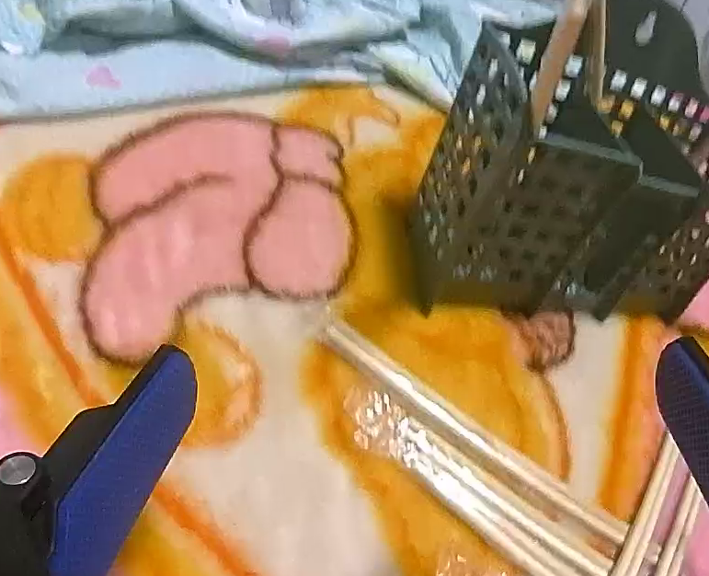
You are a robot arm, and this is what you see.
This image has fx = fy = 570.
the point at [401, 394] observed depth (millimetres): 238
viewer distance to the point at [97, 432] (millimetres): 86
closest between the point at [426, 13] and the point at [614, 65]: point at [614, 65]
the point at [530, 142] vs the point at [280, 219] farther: point at [280, 219]
